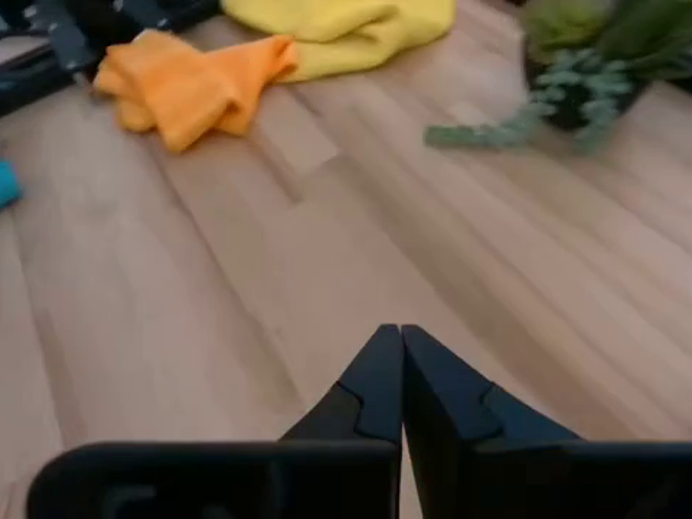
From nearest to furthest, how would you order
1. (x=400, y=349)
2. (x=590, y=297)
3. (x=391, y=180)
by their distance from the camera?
(x=400, y=349) → (x=590, y=297) → (x=391, y=180)

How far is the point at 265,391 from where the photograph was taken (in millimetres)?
292

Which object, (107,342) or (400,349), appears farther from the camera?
(107,342)

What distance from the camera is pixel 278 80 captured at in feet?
1.551

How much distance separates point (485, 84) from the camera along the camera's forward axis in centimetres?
42.2

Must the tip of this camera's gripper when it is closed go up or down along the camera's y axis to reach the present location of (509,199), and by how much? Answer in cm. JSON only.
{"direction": "up", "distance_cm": 6.3}

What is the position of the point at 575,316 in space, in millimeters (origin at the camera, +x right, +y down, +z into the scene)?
(142, 35, 284)

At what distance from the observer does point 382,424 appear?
6.2 cm

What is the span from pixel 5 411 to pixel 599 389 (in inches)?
14.72

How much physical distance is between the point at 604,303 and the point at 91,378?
33.7 centimetres

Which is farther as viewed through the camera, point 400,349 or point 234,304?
point 234,304

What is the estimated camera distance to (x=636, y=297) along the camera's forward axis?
0.284 m

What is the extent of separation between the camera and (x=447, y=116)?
1.335 ft

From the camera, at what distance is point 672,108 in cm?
36.7

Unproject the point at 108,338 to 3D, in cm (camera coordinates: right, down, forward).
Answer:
(-16.7, 5.5, 33.5)

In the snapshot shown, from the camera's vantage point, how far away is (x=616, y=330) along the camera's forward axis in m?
0.275

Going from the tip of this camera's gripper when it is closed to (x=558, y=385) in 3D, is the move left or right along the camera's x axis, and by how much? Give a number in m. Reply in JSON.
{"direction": "right", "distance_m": 0.107}

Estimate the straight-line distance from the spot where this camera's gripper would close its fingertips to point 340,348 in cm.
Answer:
19.5

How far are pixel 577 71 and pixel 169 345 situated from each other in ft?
1.110

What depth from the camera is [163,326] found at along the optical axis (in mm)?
332

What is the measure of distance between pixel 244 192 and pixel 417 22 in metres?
0.241

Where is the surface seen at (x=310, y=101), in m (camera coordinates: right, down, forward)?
(-0.033, -0.151, 0.451)

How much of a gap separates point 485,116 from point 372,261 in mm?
173

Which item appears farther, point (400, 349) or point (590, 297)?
point (590, 297)

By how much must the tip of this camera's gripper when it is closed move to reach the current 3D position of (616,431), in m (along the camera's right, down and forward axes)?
(0.131, 0.073, 0.136)

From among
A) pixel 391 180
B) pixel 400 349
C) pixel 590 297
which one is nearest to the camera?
pixel 400 349

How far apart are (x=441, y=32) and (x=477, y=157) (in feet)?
0.584
